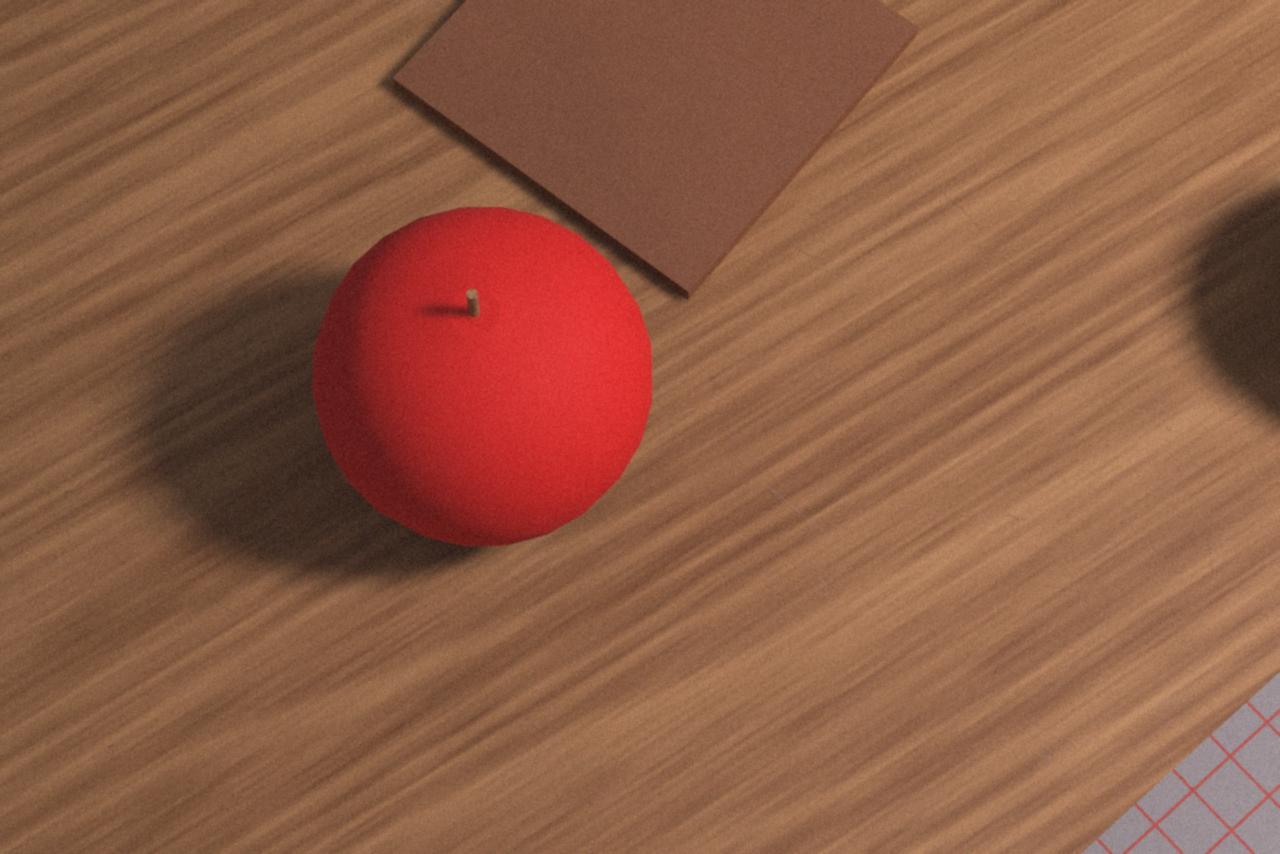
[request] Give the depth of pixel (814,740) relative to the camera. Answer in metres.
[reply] 0.587 m.
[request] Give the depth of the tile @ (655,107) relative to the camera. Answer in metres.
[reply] 0.644 m.
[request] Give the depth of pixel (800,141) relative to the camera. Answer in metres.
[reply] 0.640 m.
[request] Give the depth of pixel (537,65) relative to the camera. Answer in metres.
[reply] 0.648 m.
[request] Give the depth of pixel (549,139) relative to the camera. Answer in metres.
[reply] 0.640 m.
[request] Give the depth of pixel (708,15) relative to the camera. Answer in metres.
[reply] 0.654 m.
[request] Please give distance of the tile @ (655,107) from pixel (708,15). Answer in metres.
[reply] 0.032 m.
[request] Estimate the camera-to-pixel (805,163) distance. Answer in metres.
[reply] 0.643 m.
